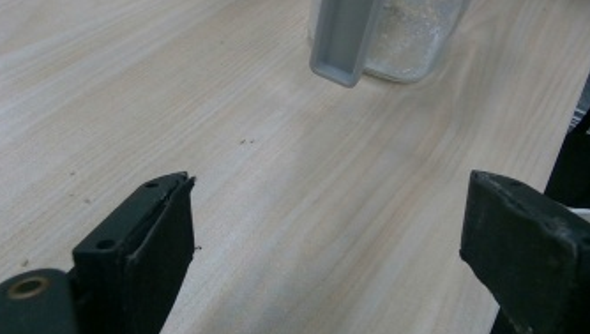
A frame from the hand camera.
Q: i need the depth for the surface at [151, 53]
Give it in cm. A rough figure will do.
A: That's 19 centimetres.
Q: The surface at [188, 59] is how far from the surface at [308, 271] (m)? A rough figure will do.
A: It comes to 0.12 metres.
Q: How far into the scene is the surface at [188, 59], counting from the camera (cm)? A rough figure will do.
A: Roughly 19 centimetres.
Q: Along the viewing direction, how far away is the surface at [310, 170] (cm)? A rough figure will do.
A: Maybe 16 centimetres.
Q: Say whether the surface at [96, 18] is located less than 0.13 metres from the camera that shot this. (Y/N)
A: N
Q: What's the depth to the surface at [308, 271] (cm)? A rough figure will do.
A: Close to 14 centimetres.
